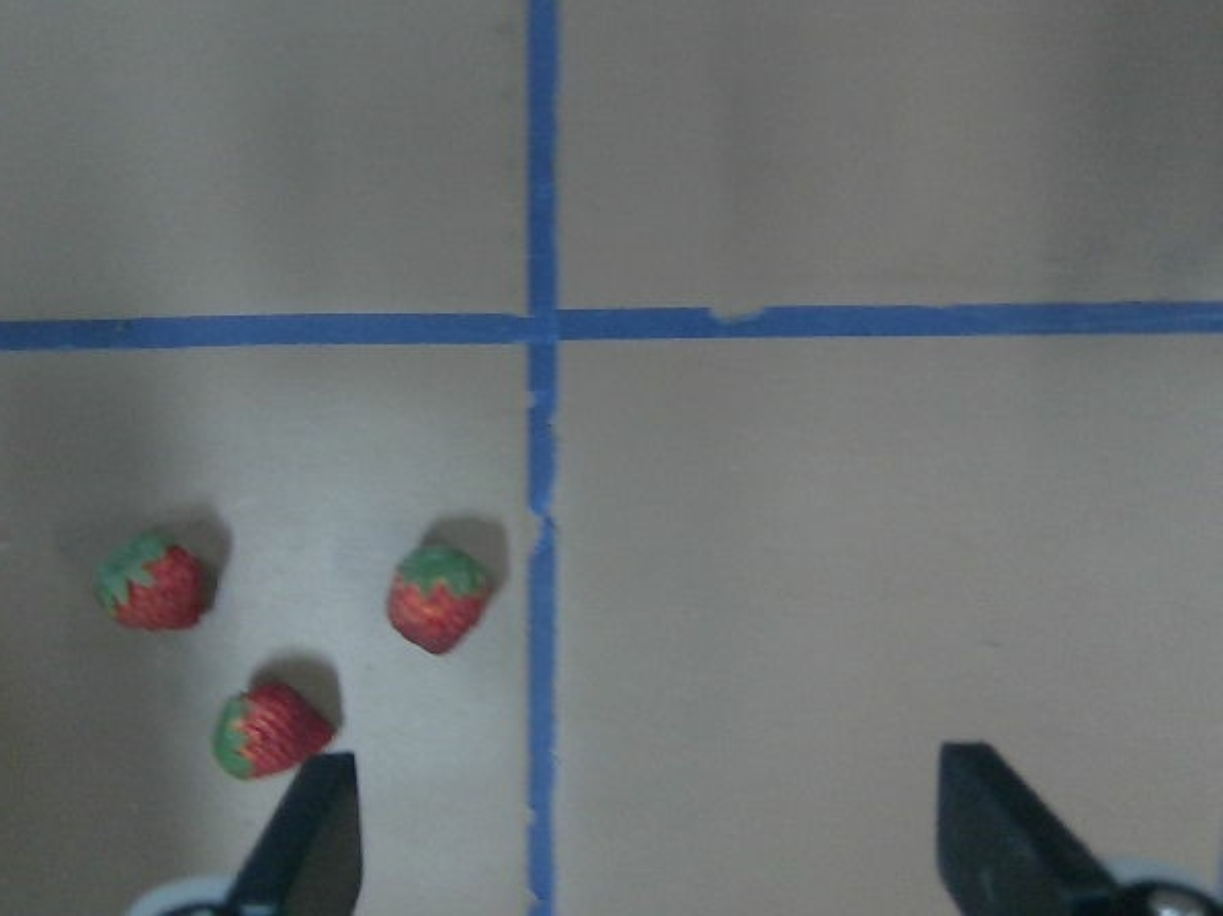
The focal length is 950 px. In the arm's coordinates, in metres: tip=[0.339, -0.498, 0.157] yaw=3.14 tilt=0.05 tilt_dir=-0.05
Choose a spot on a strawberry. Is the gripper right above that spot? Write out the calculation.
Strawberry: at (441, 589)
Spot straight below the gripper: (634, 552)
Error right in the image ≈ -0.060 m
Error up in the image ≈ -0.005 m
Image right, in the arm's axes = (cos(yaw), sin(yaw)) = (cos(3.14), sin(3.14)) = (-1.000, 0.002)
Image up, in the arm's axes = (-sin(yaw), cos(yaw)) = (-0.002, -1.000)
Move = error right × image right + error up × image up = -0.060 × (-1.000, 0.002) + (-0.005) × (-0.002, -1.000) = (0.060, 0.005) m
Goal = tip + move = (0.339, -0.498) + (0.060, 0.005) = (0.399, -0.493) m
Distance to move = √(0.060² + 0.005²) = 0.060 m
Lined up (within 0.02 m)? 0.060 ≥ 0.02, so no
